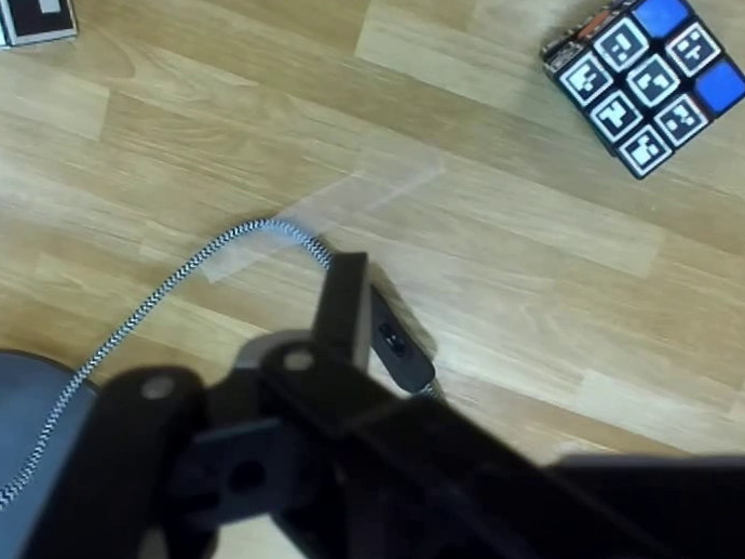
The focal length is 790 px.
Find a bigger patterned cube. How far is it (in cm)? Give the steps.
Pixel: (642, 68)
Edge pixels: (586, 119), (705, 24)
Size in pixels = √((705 − 586)² + (119 − 24)²) = 152 px
Real size ≈ 5.6 cm
Depth = focal length × real size ÷ size in pixels = 790 × 5.6 ÷ 152 = 29.1 cm
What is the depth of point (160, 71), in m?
0.36
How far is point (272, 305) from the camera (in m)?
0.39
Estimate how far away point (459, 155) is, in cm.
36.6
